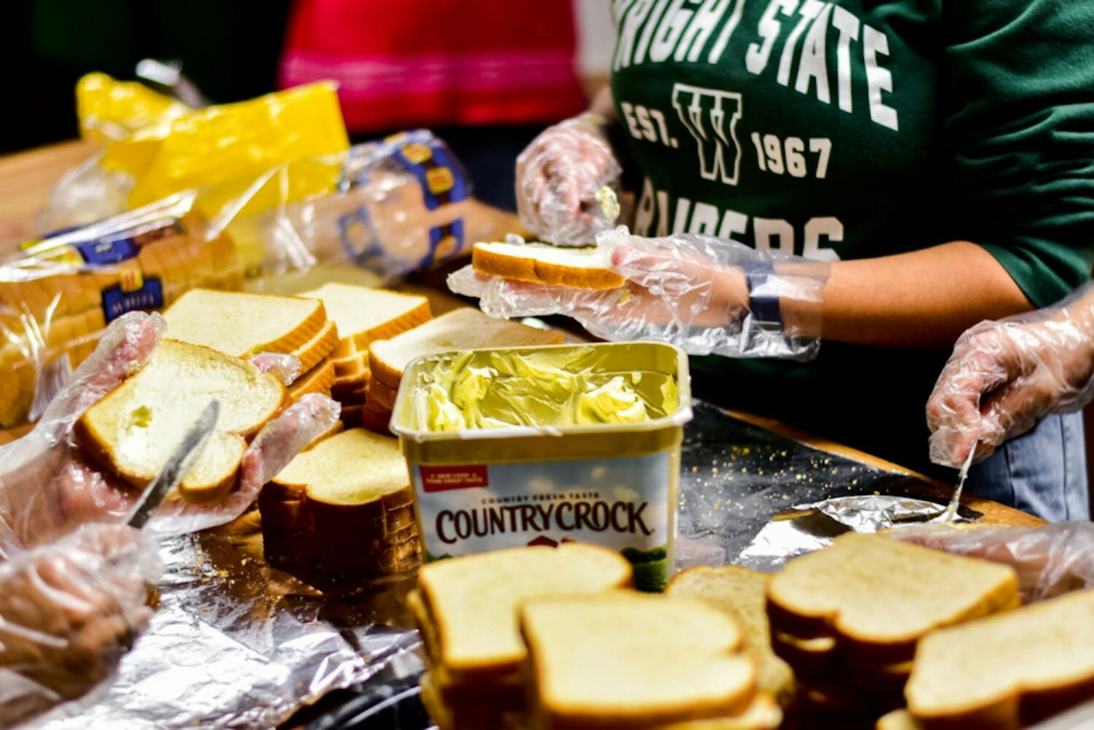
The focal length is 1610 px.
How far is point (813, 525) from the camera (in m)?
1.04
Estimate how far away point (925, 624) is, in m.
0.82
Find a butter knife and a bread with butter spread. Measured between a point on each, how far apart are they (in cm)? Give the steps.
Butter knife: pixel (175, 466), depth ~ 92.5 cm
Bread with butter spread: pixel (883, 594), depth ~ 84.3 cm
Gap in the image plane ~ 39.3 cm
Depth gap = 92.5 - 84.3 = 8.2 cm
Distance = sqrt(gap in the image plane**2 + depth gap**2) = sqrt(39.3**2 + 8.2**2) = 40.1 cm
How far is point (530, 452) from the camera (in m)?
0.89
